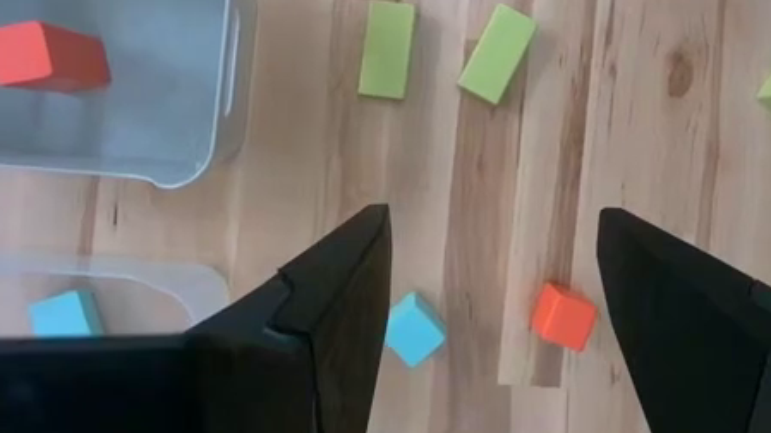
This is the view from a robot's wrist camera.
Prompt: If the arm picks up objects in order from the left of the image to the right, which does it grab first, the small red-orange cube at pixel (565, 315) or the light blue block at pixel (66, 313)?
Response: the light blue block

Prompt: If someone named the wrong side of the light blue block at pixel (66, 313) for the small light blue cube at pixel (416, 330) from the camera's view, which side would the error say: right or left?
Response: left

Prompt: Would a person facing the camera see the small light blue cube at pixel (416, 330) to the right of the small red-orange cube at pixel (565, 315)?
Response: yes

